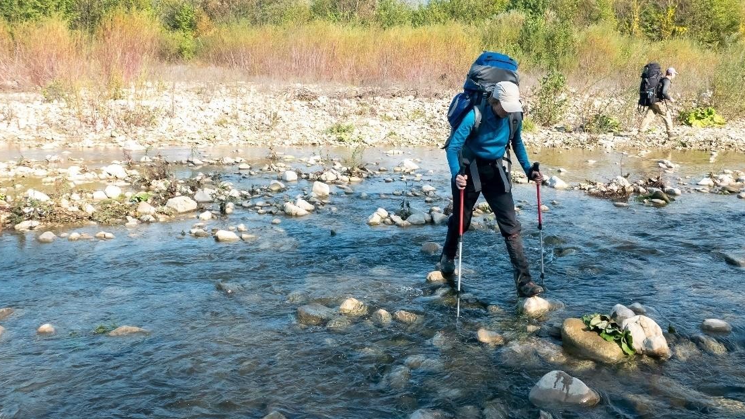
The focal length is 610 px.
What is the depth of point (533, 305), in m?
5.914
